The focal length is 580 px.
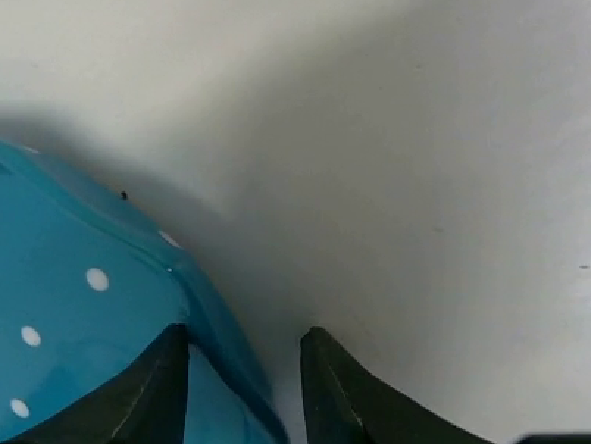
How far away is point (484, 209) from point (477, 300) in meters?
0.02

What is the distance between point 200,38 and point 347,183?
0.04 m

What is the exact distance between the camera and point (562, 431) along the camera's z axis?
0.447 feet

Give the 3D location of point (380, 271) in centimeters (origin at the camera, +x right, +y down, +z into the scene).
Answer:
(1.9, 1.1, 13.4)

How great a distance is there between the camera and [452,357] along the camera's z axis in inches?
5.40

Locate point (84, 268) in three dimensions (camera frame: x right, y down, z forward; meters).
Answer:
(-0.055, 0.012, 0.146)

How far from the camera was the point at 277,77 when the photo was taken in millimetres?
125

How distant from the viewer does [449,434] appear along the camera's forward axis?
78 mm

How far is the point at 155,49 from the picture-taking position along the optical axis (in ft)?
0.43

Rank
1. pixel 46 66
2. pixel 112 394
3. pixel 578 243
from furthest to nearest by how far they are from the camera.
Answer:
pixel 46 66, pixel 578 243, pixel 112 394

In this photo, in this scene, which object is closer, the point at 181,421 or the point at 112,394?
the point at 112,394

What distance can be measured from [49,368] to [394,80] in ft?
0.42

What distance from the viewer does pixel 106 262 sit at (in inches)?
5.63

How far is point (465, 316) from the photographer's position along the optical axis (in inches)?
5.21

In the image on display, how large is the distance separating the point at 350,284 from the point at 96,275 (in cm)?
6.5

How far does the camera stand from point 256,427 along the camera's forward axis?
0.14 m

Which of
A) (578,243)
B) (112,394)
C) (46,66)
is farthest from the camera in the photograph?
(46,66)

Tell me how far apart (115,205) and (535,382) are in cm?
10.7

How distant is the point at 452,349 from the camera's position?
0.14m

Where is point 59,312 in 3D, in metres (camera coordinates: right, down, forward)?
(-0.066, 0.025, 0.156)

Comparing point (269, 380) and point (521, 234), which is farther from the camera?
point (269, 380)
